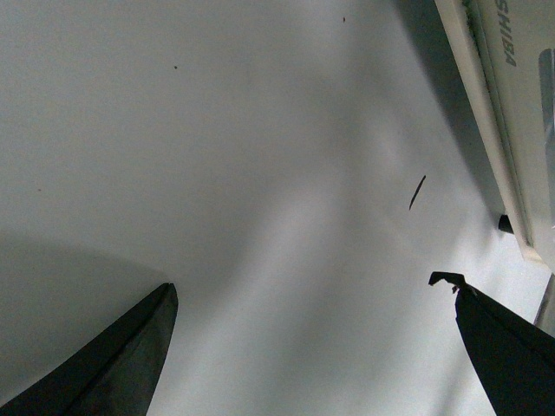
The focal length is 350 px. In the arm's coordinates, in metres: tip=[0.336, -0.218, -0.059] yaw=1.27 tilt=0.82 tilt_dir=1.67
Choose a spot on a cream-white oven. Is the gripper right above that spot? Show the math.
Cream-white oven: at (512, 113)
Spot straight below the gripper: (248, 260)
Error right in the picture ≈ 0.111 m
Error up in the picture ≈ 0.054 m
Picture right, in the arm's axes = (cos(yaw), sin(yaw)) = (cos(1.27), sin(1.27)) = (0.296, 0.955)
Picture up, in the arm's axes = (-sin(yaw), cos(yaw)) = (-0.955, 0.296)
Move = error right * picture right + error up * picture up = 0.111 * (0.296, 0.955) + 0.054 * (-0.955, 0.296) = (-0.019, 0.122) m
Target = tip + move = (0.336, -0.218) + (-0.019, 0.122) = (0.317, -0.096) m
Distance to move = sqrt((-0.019)^2 + 0.122^2) = 0.123 m
Lined up (within 0.02 m)? 0.123 >= 0.02, so no
